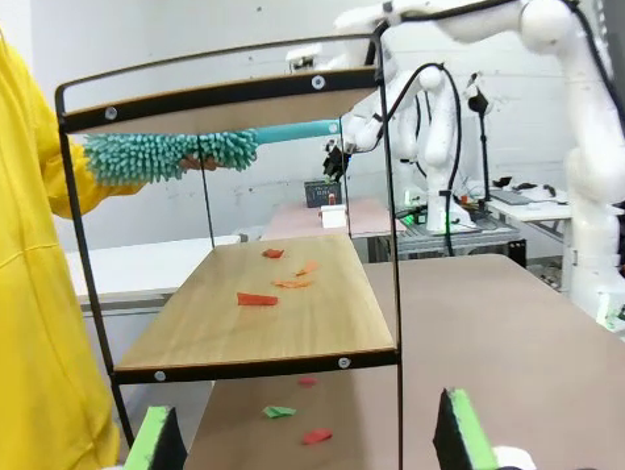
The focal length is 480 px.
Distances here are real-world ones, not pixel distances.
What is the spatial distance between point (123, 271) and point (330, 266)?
954 mm

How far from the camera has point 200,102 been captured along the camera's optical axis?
0.273m

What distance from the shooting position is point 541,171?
363.1cm

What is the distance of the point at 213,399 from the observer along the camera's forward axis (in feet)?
1.841

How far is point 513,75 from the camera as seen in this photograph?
3.514m

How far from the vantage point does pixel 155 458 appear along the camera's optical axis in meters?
0.106

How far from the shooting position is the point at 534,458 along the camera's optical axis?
0.389m

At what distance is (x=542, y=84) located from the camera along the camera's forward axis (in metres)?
3.537

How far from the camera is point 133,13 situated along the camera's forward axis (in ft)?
9.570

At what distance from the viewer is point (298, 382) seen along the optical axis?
59.2 centimetres

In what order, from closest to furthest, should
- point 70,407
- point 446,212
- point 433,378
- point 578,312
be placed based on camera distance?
point 70,407, point 433,378, point 578,312, point 446,212

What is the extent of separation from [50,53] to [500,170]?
3234 mm

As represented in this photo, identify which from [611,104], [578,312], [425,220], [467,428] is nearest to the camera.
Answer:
[467,428]

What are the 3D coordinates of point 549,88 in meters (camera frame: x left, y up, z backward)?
(-1.994, 1.236, -3.541)

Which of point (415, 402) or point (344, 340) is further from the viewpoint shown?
point (415, 402)

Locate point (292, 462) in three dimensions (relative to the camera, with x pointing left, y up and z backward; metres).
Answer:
(0.016, -0.222, -0.430)

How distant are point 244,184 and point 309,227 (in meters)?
1.677

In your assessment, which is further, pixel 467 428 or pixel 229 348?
pixel 229 348

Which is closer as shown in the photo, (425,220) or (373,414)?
(373,414)

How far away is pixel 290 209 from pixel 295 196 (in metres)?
1.120

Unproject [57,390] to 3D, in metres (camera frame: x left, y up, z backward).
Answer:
(0.295, -0.178, -0.476)

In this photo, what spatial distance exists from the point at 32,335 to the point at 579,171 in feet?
3.301

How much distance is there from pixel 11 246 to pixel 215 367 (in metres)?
0.288
